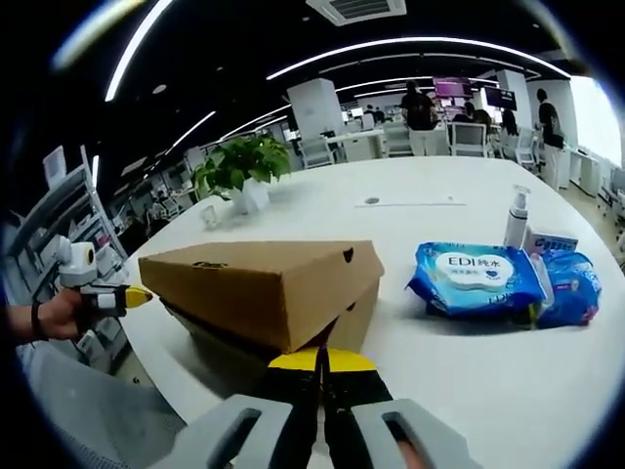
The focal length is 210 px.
Along the camera's viewing axis, pixel 406,149 is 2.65 m out.
From the viewpoint of this photo, pixel 264,143 is 0.65 m away.
Along the camera's viewing axis, pixel 408,124 is 2.21 m out.
The distance from the camera to pixel 291,122 is 5.07 m.
Comparing pixel 184,202 and pixel 396,204, the smaller distance from the camera belongs to pixel 396,204.
